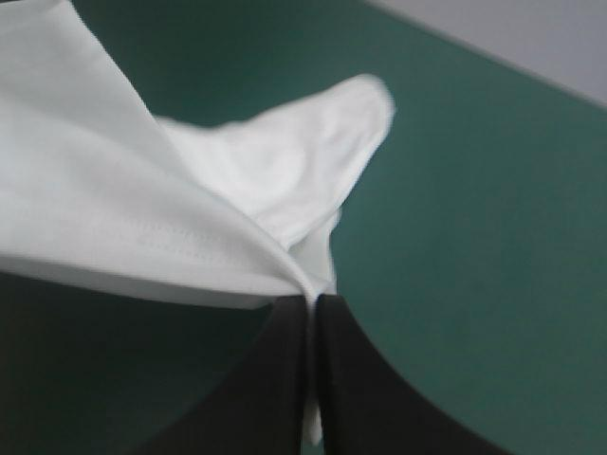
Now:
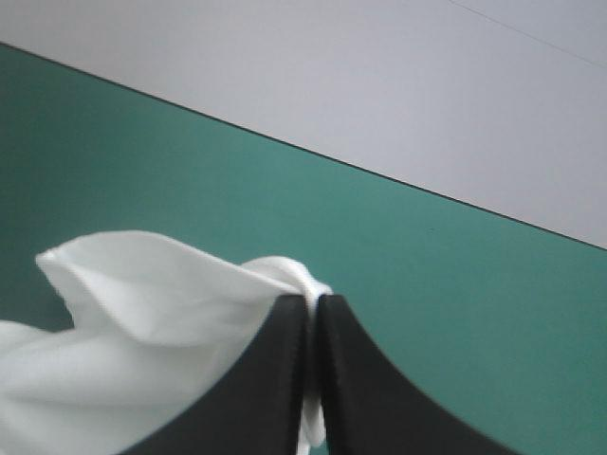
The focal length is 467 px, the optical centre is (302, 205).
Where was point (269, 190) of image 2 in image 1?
[444, 66]
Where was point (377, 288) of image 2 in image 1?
[507, 131]
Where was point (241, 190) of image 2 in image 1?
[427, 64]
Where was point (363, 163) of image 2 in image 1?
[510, 58]
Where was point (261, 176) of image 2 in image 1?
[440, 58]
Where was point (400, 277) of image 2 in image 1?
[525, 128]
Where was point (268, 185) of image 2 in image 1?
[444, 63]
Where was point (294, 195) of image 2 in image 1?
[460, 71]
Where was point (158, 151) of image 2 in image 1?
[381, 37]
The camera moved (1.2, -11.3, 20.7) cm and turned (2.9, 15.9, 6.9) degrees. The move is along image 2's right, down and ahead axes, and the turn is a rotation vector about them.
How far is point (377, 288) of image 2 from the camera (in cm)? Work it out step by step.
In image 1: (507, 131)
Lens distortion: small
Corrected for the turn = (507, 131) rotated by (-2.9, -15.9, -6.9) degrees = (357, 145)
Shift in y = 145 - 288 = -143 px
Pixels from centre = 145 - 205 = -60 px
Depth = (focal length × move down - pixels from centre × move ahead) / shift = (467 × (-11.3) - (-60) × 20.7) / (-143) = (-5277.1 - (-1242)) / (-143) = -4035.1 / (-143) = 28.2 cm
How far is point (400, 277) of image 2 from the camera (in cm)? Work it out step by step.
In image 1: (525, 128)
Lens distortion: small
Corrected for the turn = (525, 128) rotated by (-2.9, -15.9, -6.9) degrees = (372, 141)
Shift in y = 141 - 277 = -136 px
Pixels from centre = 141 - 205 = -64 px
Depth = (focal length × move down - pixels from centre × move ahead) / shift = (467 × (-11.3) - (-64) × 20.7) / (-136) = (-5277.1 - (-1324.8)) / (-136) = -3952.3 / (-136) = 29.1 cm
